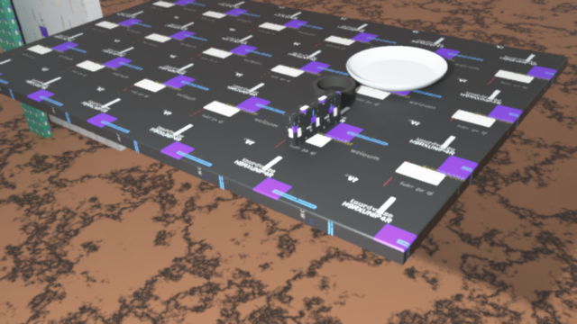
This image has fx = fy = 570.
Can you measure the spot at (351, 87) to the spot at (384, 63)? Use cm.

19.3 centimeters

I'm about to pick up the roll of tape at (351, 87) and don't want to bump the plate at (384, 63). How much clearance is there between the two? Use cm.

0.6 centimeters

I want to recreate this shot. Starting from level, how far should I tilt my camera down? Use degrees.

32 degrees

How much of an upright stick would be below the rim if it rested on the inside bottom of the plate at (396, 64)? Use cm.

2.4 centimeters

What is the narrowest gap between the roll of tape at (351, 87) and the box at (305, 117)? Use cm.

6.2 centimeters

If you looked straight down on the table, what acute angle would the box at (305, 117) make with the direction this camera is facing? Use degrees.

46 degrees

